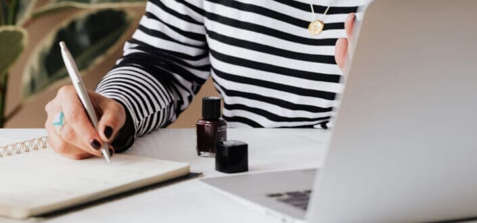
The physical length of the silver pen comes to roughly 129 millimetres.
The real-world width of the dark glass ink bottle at [210, 127] is close to 33 millimetres.
To grasp the silver pen, the gripper must open about 10 millimetres.
Measured across, the bottle cap at [231, 157] comes to 33 millimetres.
Along the camera's viewing axis, the silver pen is 905 millimetres out.
